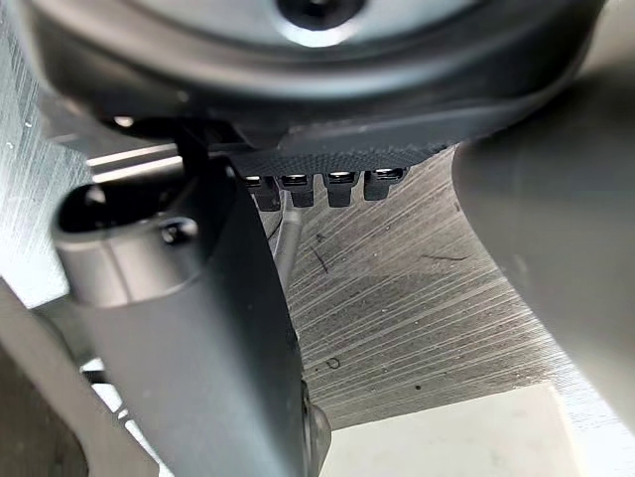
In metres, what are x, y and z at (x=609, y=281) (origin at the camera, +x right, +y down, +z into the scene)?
(0.068, 0.009, 0.070)

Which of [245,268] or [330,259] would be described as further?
[330,259]

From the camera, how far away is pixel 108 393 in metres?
0.180

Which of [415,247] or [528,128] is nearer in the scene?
[528,128]

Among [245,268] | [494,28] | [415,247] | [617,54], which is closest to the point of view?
[494,28]

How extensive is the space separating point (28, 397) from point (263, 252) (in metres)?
0.146

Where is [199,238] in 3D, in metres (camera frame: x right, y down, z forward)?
(-0.020, -0.001, 0.048)

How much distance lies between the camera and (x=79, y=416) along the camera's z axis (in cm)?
14.7

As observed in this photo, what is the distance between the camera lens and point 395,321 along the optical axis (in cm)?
75.2

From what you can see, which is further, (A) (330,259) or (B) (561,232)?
(A) (330,259)

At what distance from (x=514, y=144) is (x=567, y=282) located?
0.041 meters

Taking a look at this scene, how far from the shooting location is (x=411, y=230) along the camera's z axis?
62.2cm

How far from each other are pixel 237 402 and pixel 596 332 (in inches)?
3.31

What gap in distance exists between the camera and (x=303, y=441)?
8.5 cm

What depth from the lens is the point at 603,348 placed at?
6.8cm

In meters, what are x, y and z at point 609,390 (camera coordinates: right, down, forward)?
(0.064, 0.032, 0.065)

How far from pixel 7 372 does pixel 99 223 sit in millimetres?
138

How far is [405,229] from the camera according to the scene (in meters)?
0.626

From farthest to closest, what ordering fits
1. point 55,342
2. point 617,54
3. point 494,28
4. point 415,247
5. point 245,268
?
point 415,247 → point 55,342 → point 617,54 → point 245,268 → point 494,28

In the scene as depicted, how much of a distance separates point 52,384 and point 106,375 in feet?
0.427

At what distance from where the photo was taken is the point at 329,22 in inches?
1.48

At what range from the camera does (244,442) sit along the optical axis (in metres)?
0.067
